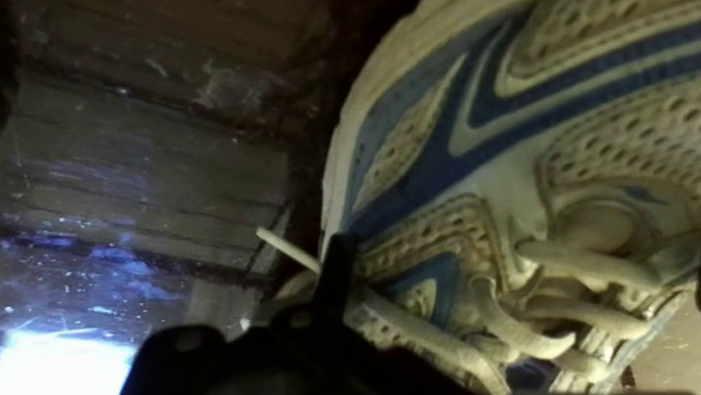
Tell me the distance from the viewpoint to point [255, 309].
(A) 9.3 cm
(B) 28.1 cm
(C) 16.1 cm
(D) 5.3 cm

B

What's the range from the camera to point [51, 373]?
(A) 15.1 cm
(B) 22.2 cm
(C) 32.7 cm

C

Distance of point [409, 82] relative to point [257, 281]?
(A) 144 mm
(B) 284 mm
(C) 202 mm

A

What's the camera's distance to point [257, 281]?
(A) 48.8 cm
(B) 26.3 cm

B

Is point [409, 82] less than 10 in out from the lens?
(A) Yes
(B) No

A

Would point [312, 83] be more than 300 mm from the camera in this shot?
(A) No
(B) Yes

A

